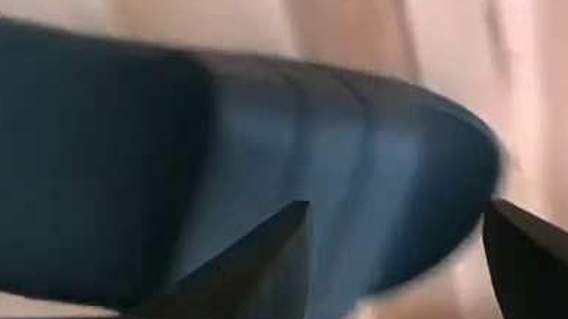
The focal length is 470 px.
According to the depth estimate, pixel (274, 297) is 7.7 centimeters from the camera.
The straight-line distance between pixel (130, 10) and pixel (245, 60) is 4.0 centimeters.
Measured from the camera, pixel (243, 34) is 16.7 centimeters away.
